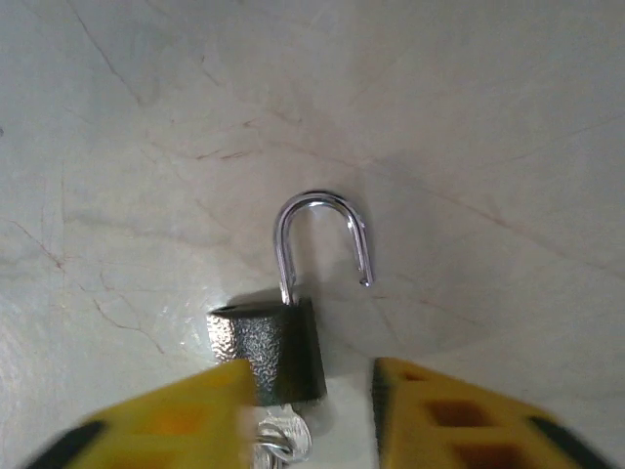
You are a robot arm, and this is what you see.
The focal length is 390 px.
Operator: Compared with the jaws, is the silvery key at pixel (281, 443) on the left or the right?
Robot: Left.
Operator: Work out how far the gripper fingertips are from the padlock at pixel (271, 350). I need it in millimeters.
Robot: 18 mm.
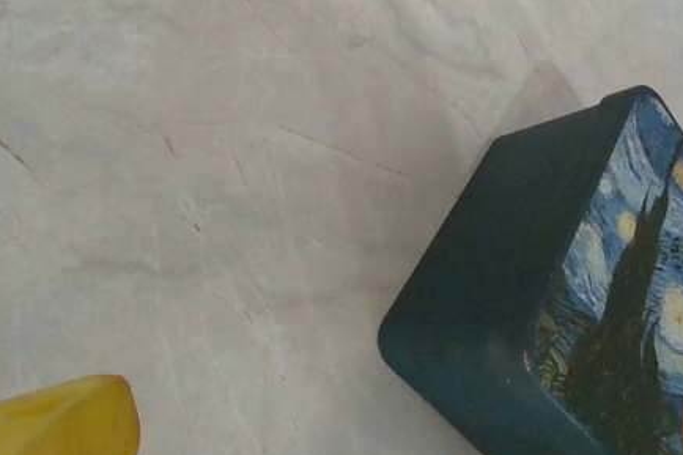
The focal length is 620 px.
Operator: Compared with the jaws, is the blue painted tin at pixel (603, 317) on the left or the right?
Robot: Right.
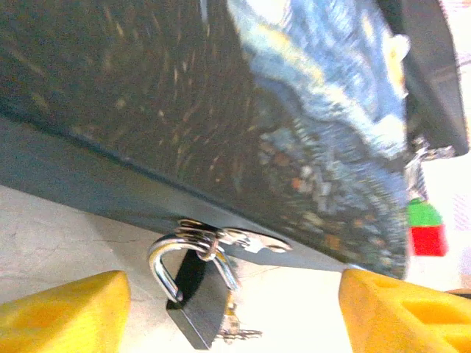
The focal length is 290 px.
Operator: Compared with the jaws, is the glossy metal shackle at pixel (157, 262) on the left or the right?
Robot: Left.
